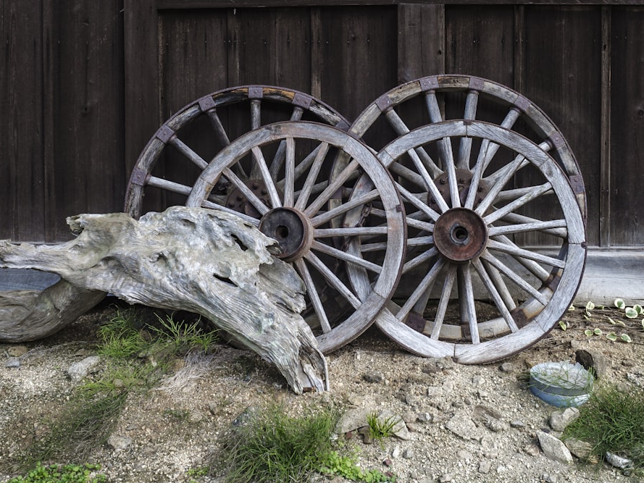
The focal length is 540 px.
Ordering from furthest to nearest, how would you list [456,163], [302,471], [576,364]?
[456,163], [576,364], [302,471]

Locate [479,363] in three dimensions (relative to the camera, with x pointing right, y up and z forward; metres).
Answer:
(0.86, -0.66, 2.88)

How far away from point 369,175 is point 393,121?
492mm

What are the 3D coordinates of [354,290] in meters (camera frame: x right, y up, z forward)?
(0.18, -0.27, 3.01)

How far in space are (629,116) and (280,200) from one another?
2.40 meters

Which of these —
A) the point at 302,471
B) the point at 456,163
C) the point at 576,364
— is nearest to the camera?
the point at 302,471

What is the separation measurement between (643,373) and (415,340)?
119 cm

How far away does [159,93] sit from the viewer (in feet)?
12.1

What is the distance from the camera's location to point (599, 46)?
3.51 meters

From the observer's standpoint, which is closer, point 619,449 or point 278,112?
point 619,449

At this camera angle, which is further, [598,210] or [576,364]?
[598,210]

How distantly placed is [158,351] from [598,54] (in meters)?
3.32

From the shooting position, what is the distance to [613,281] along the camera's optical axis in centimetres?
350

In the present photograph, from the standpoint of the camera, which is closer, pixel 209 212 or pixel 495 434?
pixel 495 434

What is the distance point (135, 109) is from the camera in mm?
3660

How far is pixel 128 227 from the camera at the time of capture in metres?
2.84

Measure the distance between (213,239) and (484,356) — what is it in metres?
1.58

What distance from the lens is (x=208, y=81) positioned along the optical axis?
3701 mm

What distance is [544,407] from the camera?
97.3 inches

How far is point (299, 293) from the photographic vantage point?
2.78 m

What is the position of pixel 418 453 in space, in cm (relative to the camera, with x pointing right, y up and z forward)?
(40, -88, 220)

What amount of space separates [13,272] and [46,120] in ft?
3.59

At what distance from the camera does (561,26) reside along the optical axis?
3520 millimetres
